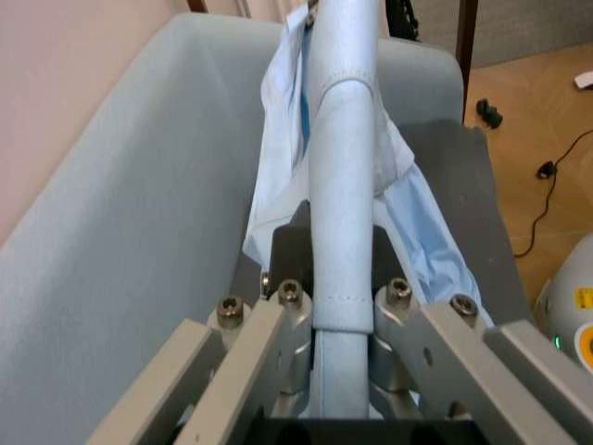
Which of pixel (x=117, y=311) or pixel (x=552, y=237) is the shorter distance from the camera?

Pixel (x=117, y=311).

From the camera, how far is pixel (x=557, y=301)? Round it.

About 26 in.

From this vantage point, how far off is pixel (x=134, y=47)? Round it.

About 26 in.

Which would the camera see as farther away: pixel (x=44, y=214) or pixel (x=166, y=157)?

Pixel (x=166, y=157).

